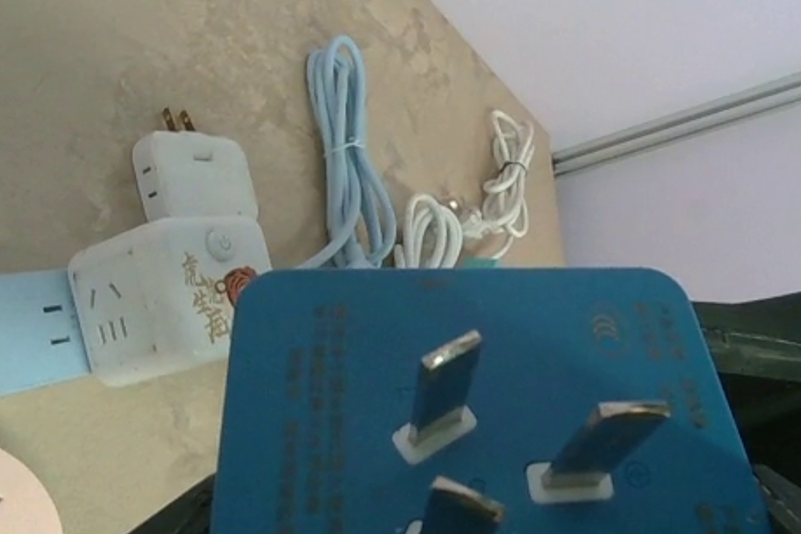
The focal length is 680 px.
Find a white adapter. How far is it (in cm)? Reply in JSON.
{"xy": [154, 290], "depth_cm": 24.9}
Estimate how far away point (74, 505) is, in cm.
28.0
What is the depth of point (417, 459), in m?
0.08
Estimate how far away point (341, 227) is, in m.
0.46
